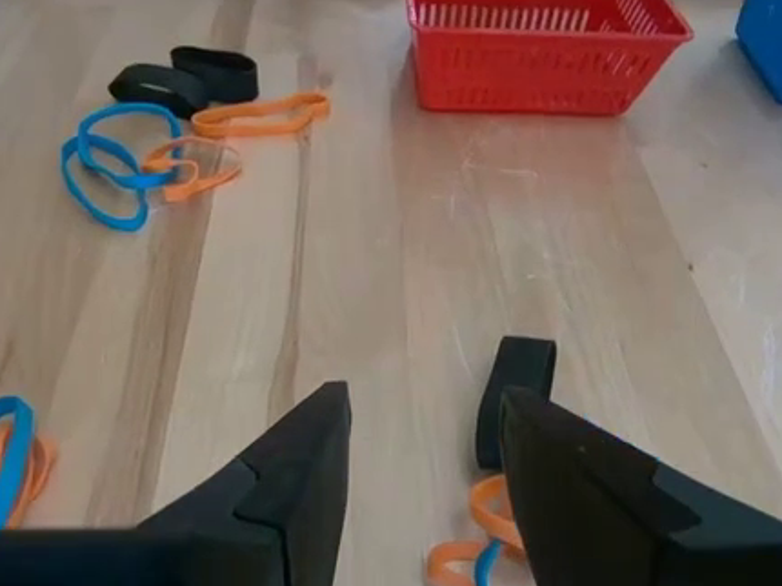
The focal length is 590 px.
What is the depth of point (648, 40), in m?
0.311
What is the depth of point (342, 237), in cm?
28.8
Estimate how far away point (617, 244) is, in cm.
29.5
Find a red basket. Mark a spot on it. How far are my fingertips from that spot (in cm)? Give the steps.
Where the fingertips would meet: at (430, 407), depth ~ 10.9 cm
Red basket: at (542, 50), depth ~ 31.5 cm
Ahead = object depth - fingertip depth = 31.5 - 10.9 = 20.6 cm
Right of the fingertips ~ 8.0 cm
Down from the fingertips ~ -15.6 cm
Distance = sqrt(ahead**2 + right**2 + down**2) = sqrt(20.6**2 + 8.0**2 + (-15.6)**2) = 27.1 cm
